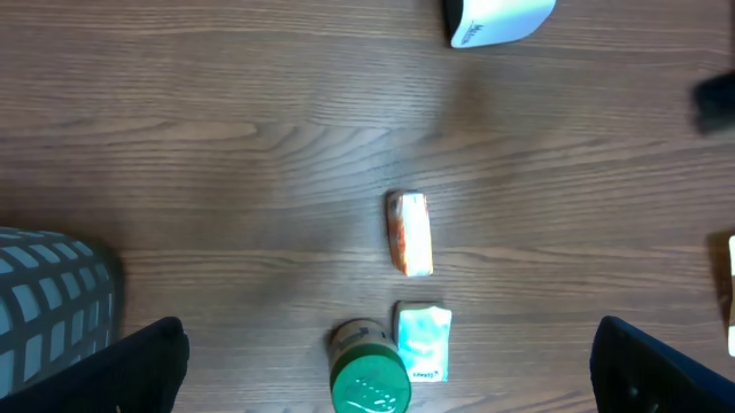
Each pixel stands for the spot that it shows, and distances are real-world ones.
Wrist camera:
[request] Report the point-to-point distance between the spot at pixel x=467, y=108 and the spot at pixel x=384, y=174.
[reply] Approx. 11.1 cm
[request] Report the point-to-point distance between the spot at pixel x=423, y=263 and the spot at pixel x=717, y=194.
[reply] Approx. 37.2 cm
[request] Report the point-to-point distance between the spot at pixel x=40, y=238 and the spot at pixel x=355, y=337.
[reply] Approx. 25.8 cm
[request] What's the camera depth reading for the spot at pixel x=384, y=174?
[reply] Approx. 37.7 cm
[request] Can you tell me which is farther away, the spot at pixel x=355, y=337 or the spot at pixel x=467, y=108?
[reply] The spot at pixel x=467, y=108
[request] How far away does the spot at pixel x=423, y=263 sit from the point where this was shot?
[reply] Approx. 33.0 cm
